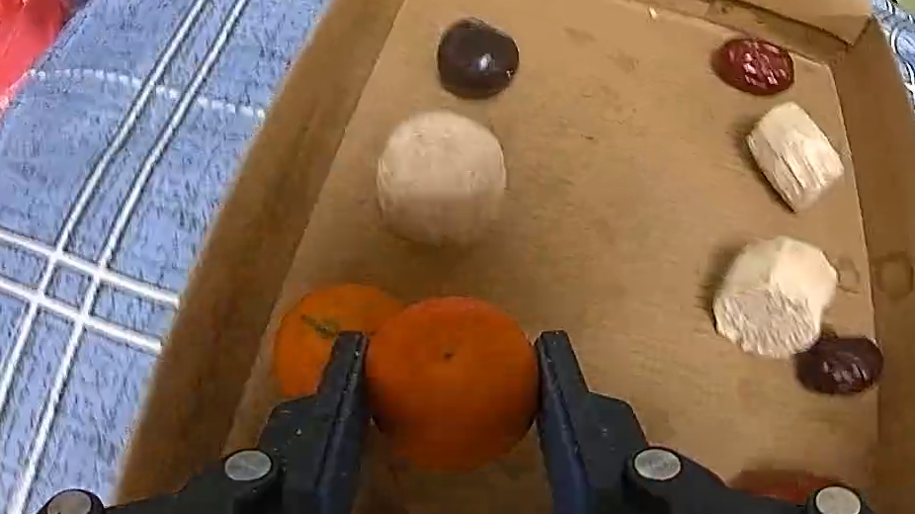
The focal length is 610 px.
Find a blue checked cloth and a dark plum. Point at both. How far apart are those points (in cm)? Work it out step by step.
Blue checked cloth: at (102, 157), depth: about 17.5 cm
Dark plum: at (477, 58), depth: about 19.4 cm
Difference across the image: about 12.7 cm
Depth difference = 19.4 - 17.5 = 1.9 cm
Total distance = sqrt(difference across the image^2 + depth difference^2) = sqrt(12.7^2 + 1.9^2) = 12.8 cm
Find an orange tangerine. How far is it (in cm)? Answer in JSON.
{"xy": [453, 380], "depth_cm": 10.1}
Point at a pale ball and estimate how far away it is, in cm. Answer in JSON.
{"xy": [440, 177], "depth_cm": 15.5}
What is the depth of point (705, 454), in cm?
14.5
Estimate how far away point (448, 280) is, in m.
0.169
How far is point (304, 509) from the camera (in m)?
0.071
